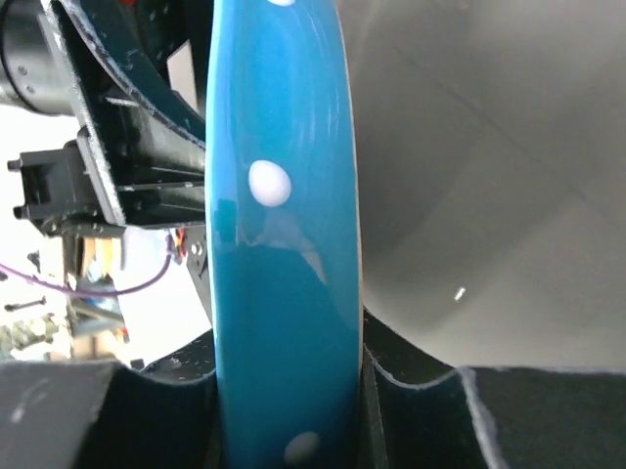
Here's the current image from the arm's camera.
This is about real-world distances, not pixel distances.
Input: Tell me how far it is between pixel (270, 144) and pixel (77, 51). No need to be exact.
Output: 102 mm
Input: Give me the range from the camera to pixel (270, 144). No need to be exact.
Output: 69 mm
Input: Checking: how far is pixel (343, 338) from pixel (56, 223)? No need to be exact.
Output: 371 mm
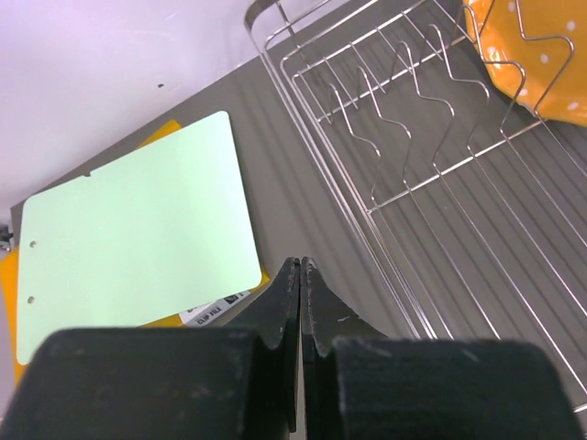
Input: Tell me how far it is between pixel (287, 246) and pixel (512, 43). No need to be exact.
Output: 260 mm
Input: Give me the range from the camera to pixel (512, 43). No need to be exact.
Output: 288 mm
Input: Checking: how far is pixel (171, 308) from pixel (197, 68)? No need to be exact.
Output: 274 mm
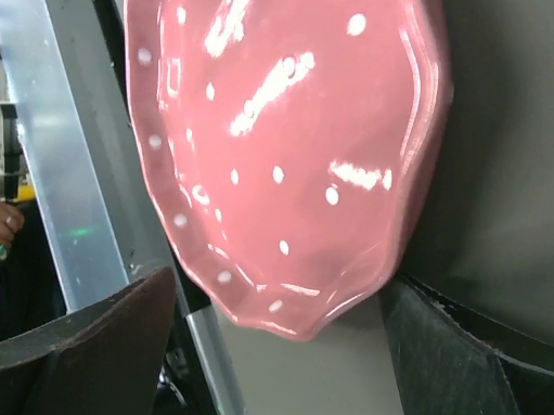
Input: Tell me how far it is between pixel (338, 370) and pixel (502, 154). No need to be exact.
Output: 115 mm
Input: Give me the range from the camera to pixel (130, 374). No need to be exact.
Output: 104 mm
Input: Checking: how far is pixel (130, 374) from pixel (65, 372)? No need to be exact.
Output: 33 mm
